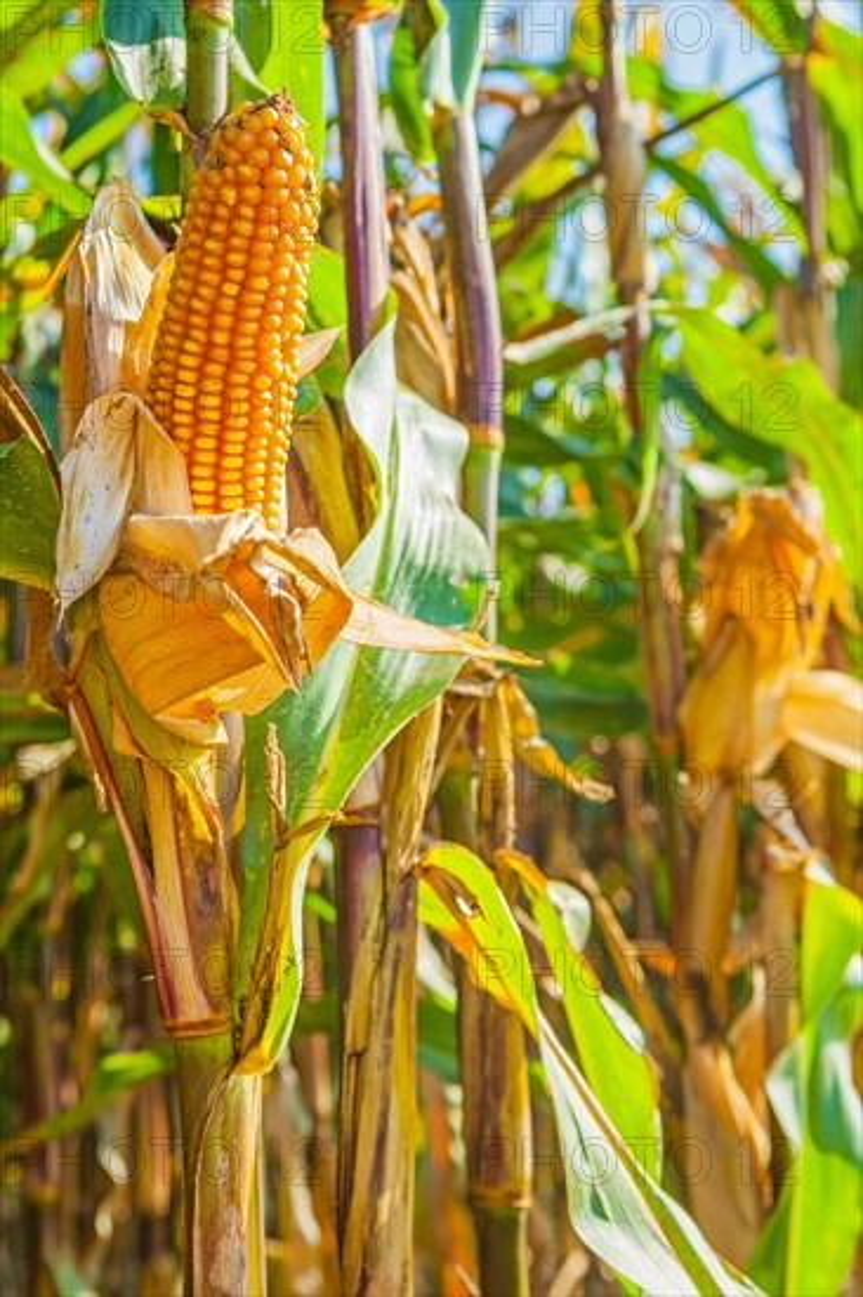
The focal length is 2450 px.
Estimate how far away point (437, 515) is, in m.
1.02
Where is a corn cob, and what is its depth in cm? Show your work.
Position in the image: (239, 312)
Edge pixels: (220, 510), (258, 104)
Size in pixels = √((258 - 220)² + (510 - 104)²) = 408 px
Physical size ≈ 14.5 cm
Depth = focal length · physical size / size in pixels = 2450 · 14.5 / 408 = 87.1 cm
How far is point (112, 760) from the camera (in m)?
0.92
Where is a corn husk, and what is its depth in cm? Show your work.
Position in the image: (203, 583)
Edge pixels: (62, 475), (524, 659)
Size in pixels = √((524 - 62)² + (659 - 475)²) = 497 px
Physical size ≈ 17.7 cm
Depth = focal length · physical size / size in pixels = 2450 · 17.7 / 497 = 87.3 cm
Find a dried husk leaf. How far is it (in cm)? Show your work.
Position in the image: (104, 298)
Edge pixels: (64, 449), (128, 187)
Size in pixels = √((128 - 64)² + (449 - 187)²) = 270 px
Physical size ≈ 10.3 cm
Depth = focal length · physical size / size in pixels = 2450 · 10.3 / 270 = 93.5 cm
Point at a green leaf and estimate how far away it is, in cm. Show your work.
Position in the image: (359, 680)
Edge pixels: (246, 1069), (437, 411)
Size in pixels = √((437 - 246)² + (1069 - 411)²) = 685 px
Physical size ≈ 27.4 cm
Depth = focal length · physical size / size in pixels = 2450 · 27.4 / 685 = 98.0 cm
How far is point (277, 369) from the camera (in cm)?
87.3
